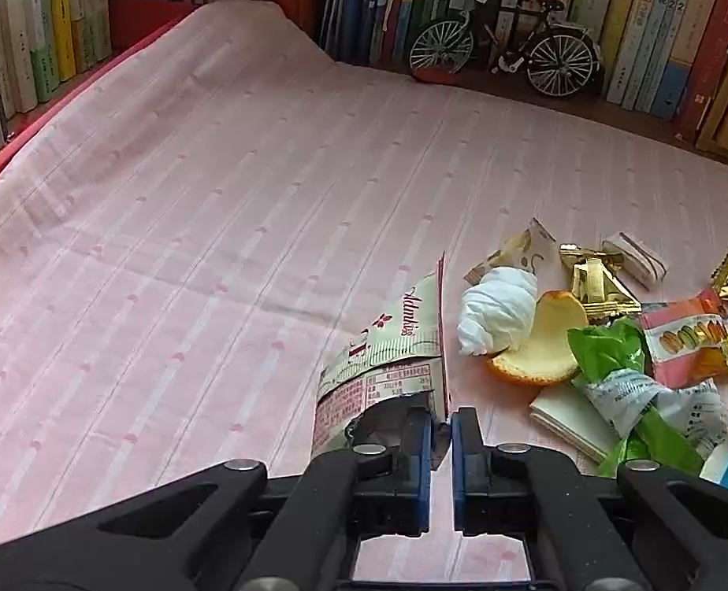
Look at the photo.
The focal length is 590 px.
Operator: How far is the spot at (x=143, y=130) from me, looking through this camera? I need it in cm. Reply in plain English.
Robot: Estimated at 38.9 centimetres.
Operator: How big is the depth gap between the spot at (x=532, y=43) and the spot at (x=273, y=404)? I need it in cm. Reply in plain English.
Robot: Roughly 19.3 centimetres farther from the camera.
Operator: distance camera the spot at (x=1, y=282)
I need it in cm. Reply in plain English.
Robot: Maybe 29.7 centimetres.
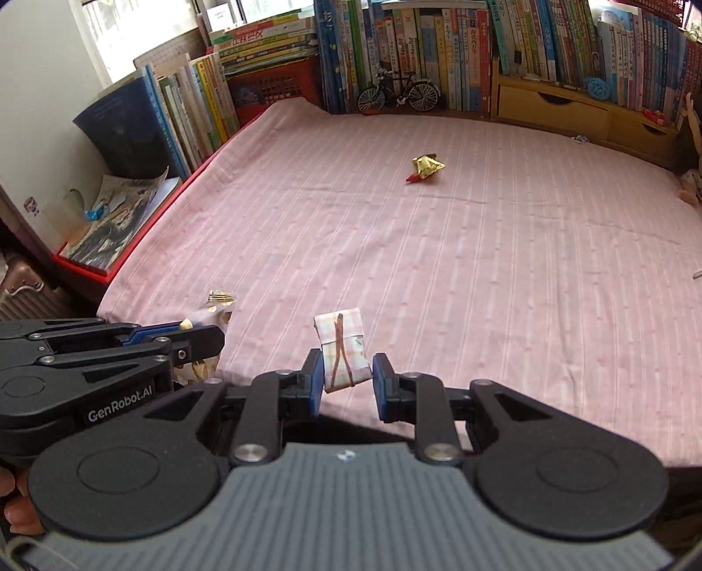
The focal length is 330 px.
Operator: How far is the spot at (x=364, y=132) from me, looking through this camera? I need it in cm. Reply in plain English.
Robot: Estimated at 57.0 centimetres.
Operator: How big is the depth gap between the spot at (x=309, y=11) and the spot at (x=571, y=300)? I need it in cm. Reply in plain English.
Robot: Roughly 19.8 centimetres farther from the camera.
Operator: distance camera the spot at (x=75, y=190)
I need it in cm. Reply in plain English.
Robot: Maybe 47.9 centimetres.
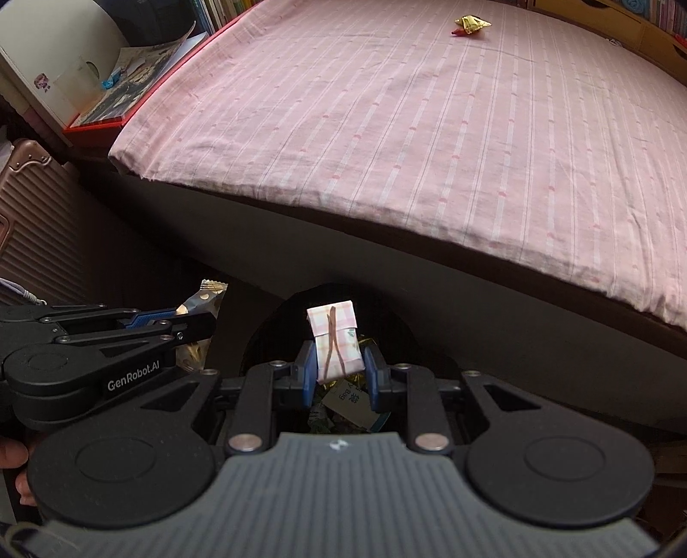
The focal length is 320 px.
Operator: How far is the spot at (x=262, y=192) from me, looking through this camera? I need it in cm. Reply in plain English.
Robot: Estimated at 26.6 centimetres.
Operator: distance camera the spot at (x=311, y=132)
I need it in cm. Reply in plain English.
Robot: Maybe 28.0 centimetres.
